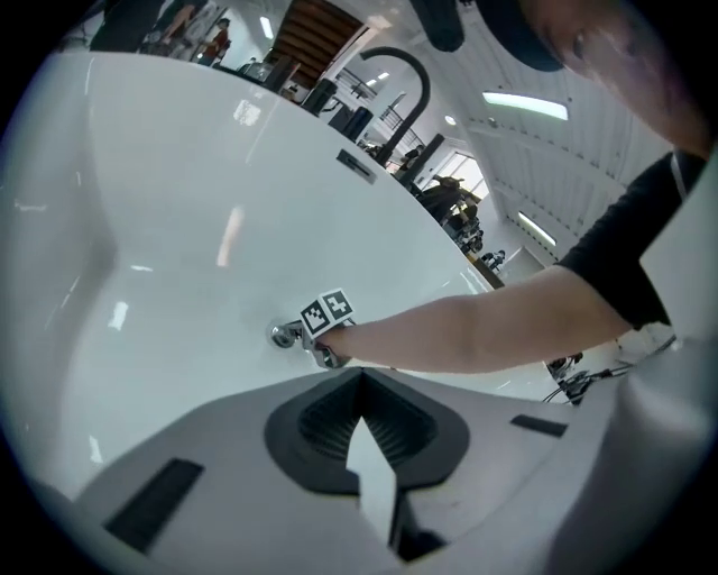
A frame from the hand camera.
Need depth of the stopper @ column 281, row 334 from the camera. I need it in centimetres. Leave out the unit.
46.4
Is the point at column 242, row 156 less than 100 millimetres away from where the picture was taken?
No
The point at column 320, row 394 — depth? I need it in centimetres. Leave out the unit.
7.2
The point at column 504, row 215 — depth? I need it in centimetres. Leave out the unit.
358.2
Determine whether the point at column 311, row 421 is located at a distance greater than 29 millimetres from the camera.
Yes
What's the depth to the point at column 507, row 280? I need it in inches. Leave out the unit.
135.9
